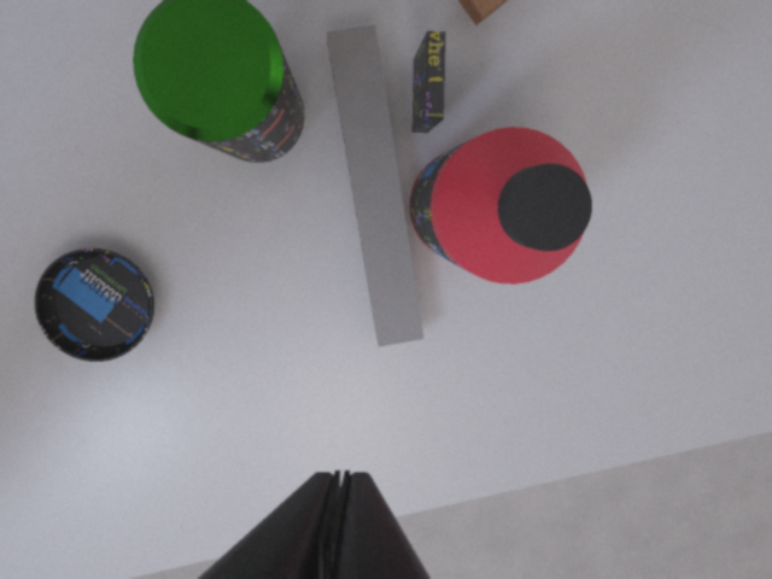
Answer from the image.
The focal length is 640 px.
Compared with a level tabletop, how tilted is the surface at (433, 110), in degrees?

About 1°.

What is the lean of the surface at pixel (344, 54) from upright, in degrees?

About 90°.

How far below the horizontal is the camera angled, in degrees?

About 81°.

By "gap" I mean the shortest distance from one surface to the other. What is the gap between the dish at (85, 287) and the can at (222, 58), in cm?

About 8 cm.

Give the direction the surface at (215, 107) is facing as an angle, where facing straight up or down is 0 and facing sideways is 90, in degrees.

About 0°.

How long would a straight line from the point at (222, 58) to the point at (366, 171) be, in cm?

About 13 cm.

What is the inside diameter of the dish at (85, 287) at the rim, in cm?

About 6 cm.

